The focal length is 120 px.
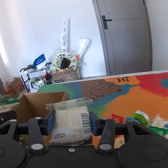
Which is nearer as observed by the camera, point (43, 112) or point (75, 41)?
point (43, 112)

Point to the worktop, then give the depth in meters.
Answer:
(131,101), 0.367 meters

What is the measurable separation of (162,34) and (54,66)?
63.70 inches

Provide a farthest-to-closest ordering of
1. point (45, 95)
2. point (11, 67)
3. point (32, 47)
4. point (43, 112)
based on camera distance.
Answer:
point (11, 67) → point (32, 47) → point (43, 112) → point (45, 95)

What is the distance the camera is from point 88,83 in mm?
543

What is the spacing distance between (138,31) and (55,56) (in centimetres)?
137.0

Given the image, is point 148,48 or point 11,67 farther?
point 11,67

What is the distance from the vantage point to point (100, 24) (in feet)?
5.35

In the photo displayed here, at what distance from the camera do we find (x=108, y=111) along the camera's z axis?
349 mm

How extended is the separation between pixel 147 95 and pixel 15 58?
2.47 m

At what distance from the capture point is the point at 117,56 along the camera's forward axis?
72.46 inches

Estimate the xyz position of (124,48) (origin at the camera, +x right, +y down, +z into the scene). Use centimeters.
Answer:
(65.9, -57.2, 175.7)

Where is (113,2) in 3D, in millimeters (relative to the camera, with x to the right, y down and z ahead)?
(491, -1248, 1421)

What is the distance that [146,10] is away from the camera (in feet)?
4.49

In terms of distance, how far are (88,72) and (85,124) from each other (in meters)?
1.95

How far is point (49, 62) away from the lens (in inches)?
70.21

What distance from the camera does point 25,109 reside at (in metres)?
0.33

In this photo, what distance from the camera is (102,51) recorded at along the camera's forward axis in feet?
6.03

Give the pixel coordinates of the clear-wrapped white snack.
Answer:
(71,123)
